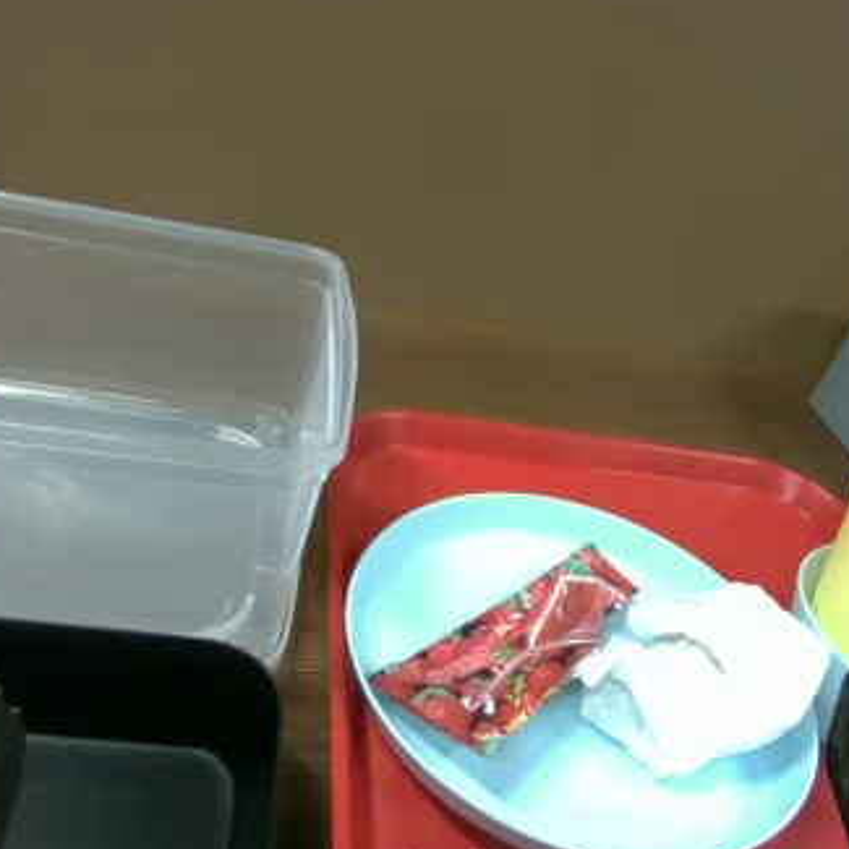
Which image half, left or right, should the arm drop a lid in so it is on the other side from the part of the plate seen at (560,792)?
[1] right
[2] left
[2] left

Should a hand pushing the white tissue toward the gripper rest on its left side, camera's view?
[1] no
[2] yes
[1] no

